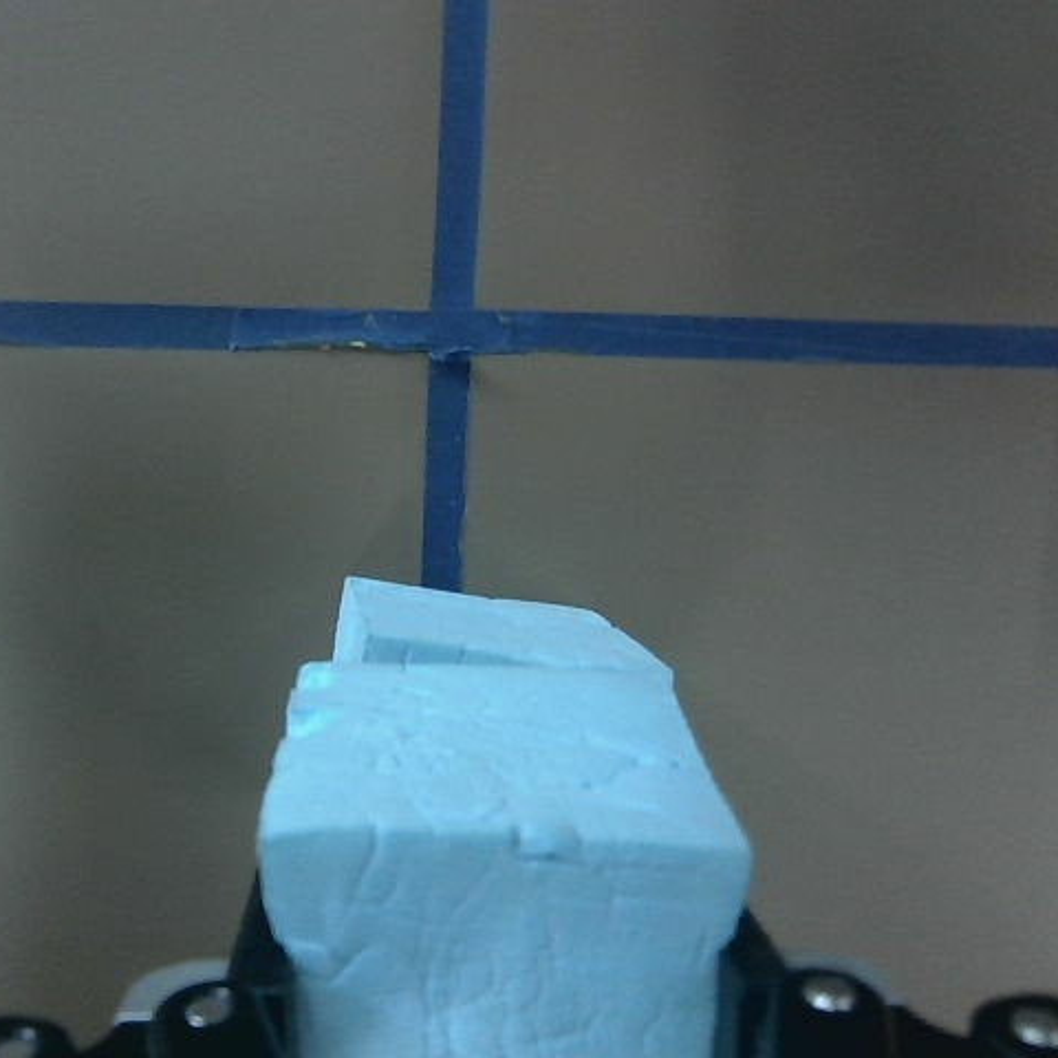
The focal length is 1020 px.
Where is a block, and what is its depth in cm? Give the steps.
Location: (508, 849)
Edges: (261, 860), (748, 860)
Size in pixels = 748 − 261 = 487 px
Actual size ≈ 5.7 cm
Depth = focal length × actual size / size in pixels = 1020 × 5.7 / 487 = 11.9 cm
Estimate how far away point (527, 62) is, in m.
0.23
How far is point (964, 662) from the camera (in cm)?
25.4
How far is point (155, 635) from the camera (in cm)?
23.9
